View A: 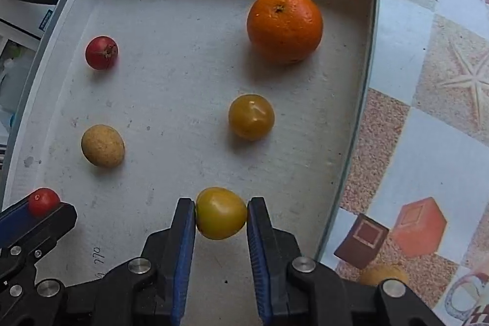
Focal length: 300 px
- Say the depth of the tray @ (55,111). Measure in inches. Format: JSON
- {"result_in": 8.4}
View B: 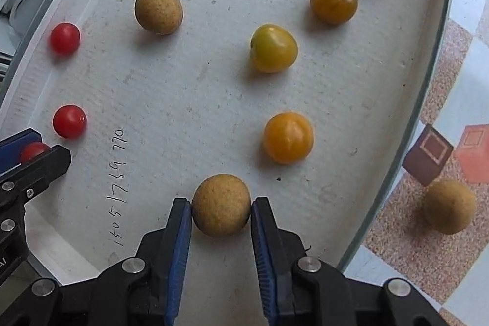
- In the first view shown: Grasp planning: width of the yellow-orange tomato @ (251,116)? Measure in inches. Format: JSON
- {"result_in": 0.9}
